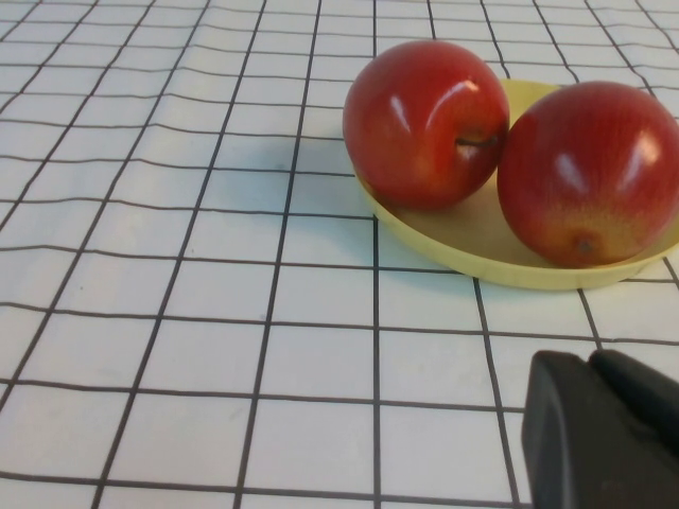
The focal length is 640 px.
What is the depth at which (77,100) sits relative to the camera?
446mm

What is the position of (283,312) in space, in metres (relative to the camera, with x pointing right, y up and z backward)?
(-0.024, -0.023, -0.297)

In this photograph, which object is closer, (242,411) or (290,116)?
(242,411)

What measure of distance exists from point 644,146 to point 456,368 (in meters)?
0.119

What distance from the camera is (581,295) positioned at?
305 mm

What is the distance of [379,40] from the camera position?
0.525 metres

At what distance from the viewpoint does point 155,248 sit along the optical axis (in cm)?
33.0

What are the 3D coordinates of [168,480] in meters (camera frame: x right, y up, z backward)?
(-0.061, -0.079, -0.234)

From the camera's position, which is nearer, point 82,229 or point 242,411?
point 242,411

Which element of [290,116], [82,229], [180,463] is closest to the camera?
[180,463]

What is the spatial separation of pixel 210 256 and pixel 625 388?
0.837 ft

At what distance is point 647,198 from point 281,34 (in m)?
0.356

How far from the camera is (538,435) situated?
0.317 feet

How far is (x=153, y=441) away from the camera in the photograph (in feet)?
0.806

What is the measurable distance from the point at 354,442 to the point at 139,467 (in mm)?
80

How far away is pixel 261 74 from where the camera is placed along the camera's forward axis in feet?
1.563

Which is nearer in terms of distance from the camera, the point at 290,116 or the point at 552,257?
the point at 552,257

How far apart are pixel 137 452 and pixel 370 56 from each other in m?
0.363

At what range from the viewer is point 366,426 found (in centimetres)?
25.1

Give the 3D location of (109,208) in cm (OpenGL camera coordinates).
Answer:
(-12.4, 3.0, -35.4)

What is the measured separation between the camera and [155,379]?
0.879 feet

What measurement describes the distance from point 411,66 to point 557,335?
0.139 metres

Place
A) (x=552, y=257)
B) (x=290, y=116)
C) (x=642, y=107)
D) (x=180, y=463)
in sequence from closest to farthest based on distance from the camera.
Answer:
(x=180, y=463)
(x=642, y=107)
(x=552, y=257)
(x=290, y=116)
